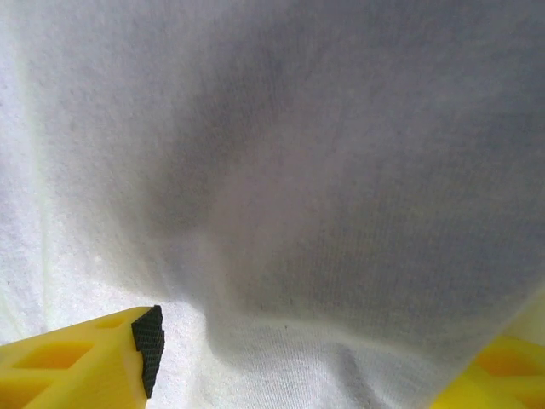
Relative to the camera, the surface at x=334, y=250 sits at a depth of 79 millimeters.
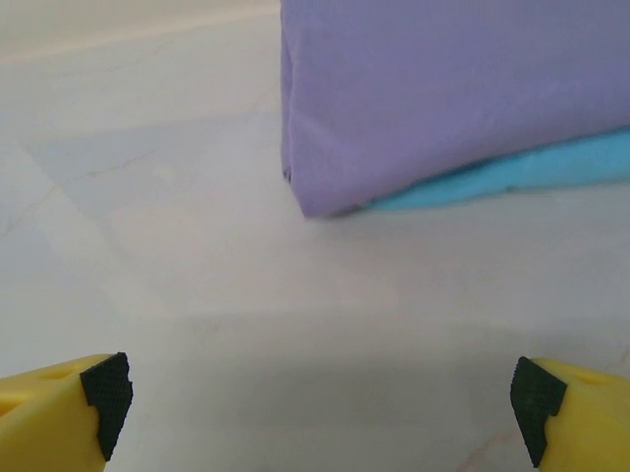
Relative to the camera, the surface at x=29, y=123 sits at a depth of 323 millimeters.
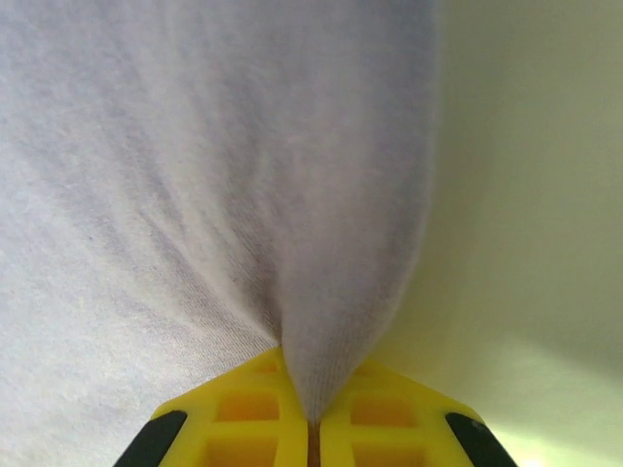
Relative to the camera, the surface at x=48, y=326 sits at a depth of 111 millimeters.
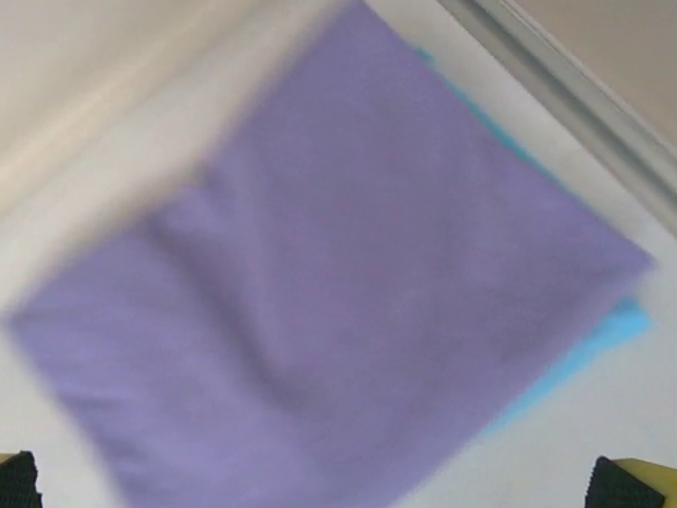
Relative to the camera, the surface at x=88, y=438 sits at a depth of 295 millimeters.
